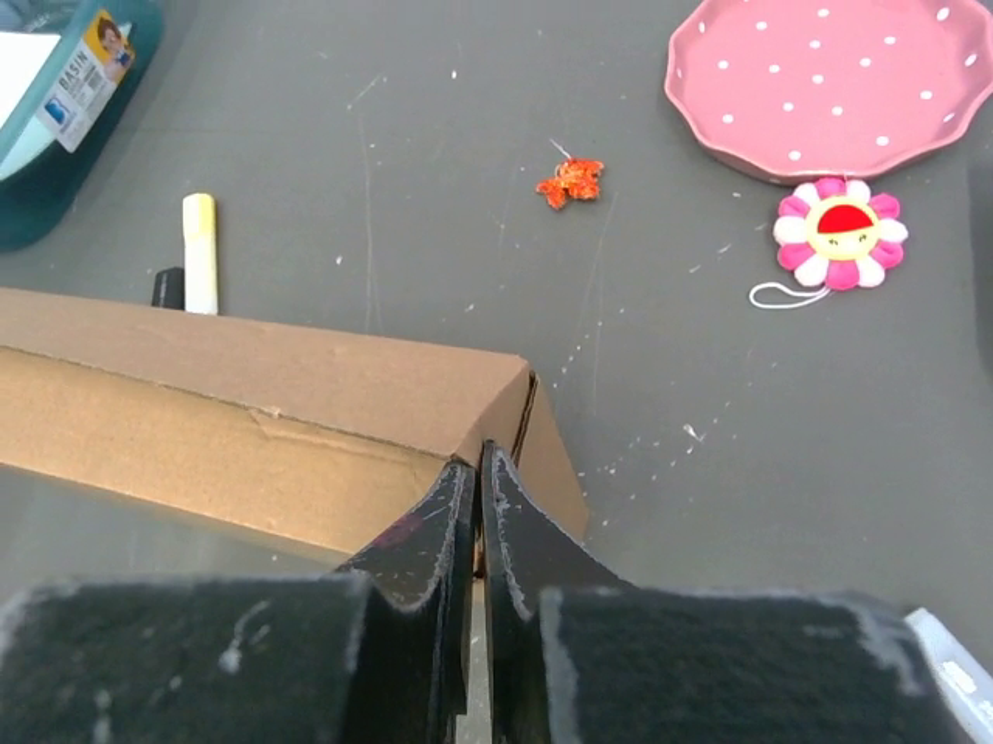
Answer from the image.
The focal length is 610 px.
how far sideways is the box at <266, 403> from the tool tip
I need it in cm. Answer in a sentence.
The arm's lateral step to align the jaws with the box at <266, 403> is 6.4 cm to the left.
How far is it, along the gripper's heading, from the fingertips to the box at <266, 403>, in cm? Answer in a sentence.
Along the gripper's pointing direction, the box at <266, 403> lies ahead of the fingertips by 2.9 cm.
